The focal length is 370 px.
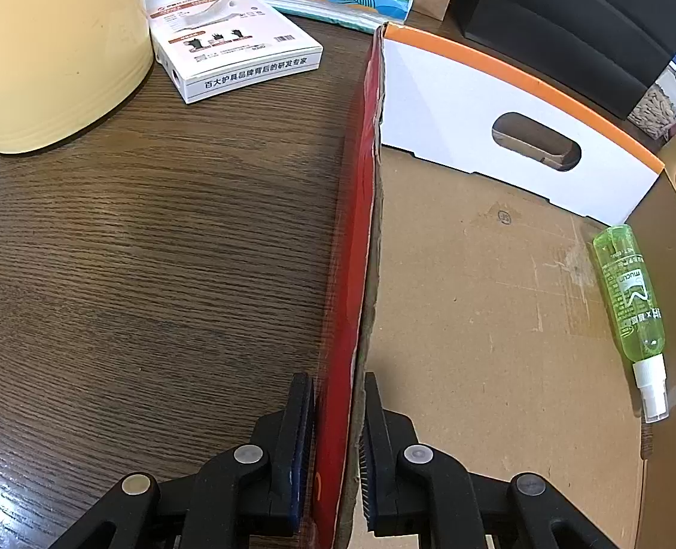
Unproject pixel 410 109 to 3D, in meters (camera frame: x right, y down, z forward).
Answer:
(0.038, -0.086, 0.178)

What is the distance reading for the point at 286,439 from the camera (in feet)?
0.258

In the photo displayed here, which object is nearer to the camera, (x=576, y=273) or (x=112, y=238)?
(x=112, y=238)

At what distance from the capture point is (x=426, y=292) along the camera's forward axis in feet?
0.555

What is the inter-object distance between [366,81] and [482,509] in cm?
15.0

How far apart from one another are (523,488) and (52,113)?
0.852 feet

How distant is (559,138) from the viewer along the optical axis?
0.189 m

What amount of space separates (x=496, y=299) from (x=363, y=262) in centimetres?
11.4

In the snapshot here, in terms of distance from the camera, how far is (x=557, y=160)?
199 mm

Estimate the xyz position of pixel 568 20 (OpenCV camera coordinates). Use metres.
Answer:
(0.242, -0.270, 0.262)

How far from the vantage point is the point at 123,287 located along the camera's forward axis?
144mm

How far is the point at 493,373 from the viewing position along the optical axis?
0.522ft

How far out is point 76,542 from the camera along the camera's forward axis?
43 mm

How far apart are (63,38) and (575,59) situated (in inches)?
18.10

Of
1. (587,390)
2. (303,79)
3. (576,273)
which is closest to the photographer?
(587,390)

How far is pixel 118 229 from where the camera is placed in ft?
0.504

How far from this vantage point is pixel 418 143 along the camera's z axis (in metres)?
0.195

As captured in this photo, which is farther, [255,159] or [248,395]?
[255,159]

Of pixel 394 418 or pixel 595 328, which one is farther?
pixel 595 328

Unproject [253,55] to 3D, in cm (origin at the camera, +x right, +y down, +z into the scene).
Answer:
(-5.1, -13.5, 19.4)

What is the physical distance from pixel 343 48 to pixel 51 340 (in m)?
0.272

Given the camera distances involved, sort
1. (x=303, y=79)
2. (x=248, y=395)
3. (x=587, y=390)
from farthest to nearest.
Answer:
(x=303, y=79) → (x=587, y=390) → (x=248, y=395)
